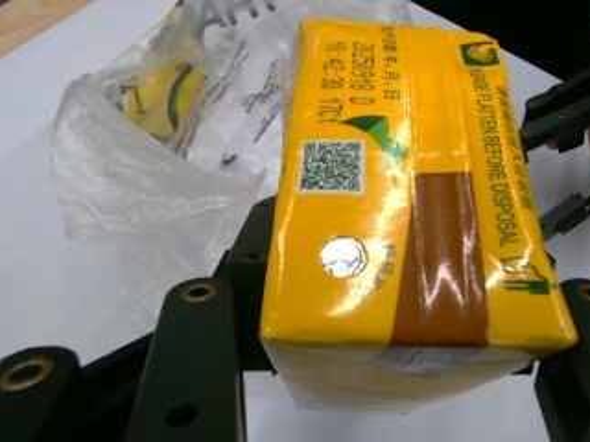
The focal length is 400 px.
the surface at (410, 146) depth from viewpoint ... 7.4 cm.
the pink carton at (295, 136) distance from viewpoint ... Not visible.
Euclidean distance the surface at (467, 288) to the surface at (360, 288) ... 1.7 cm.
pixel of the carton ... (401, 212)
